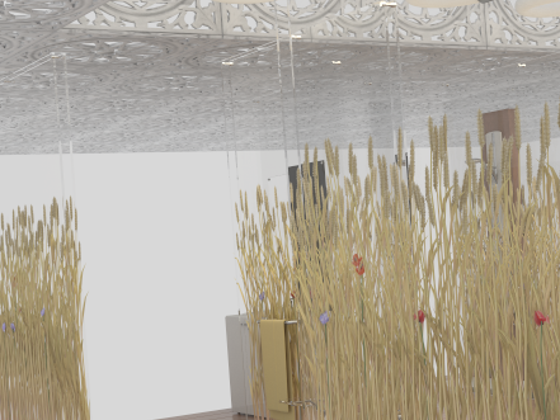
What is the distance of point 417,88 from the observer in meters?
4.04

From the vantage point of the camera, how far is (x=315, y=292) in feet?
15.2

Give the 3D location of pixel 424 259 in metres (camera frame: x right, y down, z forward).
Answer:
(0.52, 0.18, 4.04)

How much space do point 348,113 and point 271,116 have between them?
9.20 ft

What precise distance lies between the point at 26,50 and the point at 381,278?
14.0ft

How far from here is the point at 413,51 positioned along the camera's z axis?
4051 mm

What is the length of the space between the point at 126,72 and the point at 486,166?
5612mm

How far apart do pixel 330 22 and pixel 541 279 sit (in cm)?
145

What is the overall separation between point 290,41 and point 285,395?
9.69 feet

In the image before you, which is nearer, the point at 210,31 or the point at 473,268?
the point at 473,268

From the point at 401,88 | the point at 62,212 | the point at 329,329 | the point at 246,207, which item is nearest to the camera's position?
the point at 401,88

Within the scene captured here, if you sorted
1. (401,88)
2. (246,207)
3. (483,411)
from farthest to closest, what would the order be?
(246,207), (401,88), (483,411)

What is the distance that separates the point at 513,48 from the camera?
3642 mm

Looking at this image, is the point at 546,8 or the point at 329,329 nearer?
the point at 546,8

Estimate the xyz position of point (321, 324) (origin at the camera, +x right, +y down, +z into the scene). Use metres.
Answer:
(0.17, 0.47, 4.59)

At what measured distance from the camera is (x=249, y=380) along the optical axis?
7.52 metres

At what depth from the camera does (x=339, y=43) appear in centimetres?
442

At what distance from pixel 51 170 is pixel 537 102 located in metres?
4.11

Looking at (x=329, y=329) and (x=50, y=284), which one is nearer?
(x=329, y=329)

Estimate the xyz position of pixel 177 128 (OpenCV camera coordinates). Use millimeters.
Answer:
(-1191, -937, 13029)

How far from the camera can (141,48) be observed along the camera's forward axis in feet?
26.3

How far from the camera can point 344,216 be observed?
443 centimetres

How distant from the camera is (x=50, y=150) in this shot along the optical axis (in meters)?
7.01
